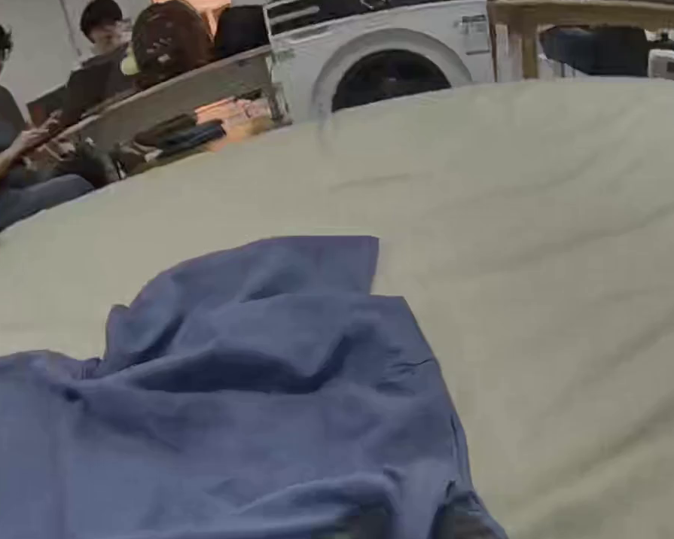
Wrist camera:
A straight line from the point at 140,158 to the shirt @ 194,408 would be 199.5 centimetres long.
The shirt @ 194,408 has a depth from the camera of 18.2 centimetres.
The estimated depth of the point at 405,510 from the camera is 10.5 centimetres.
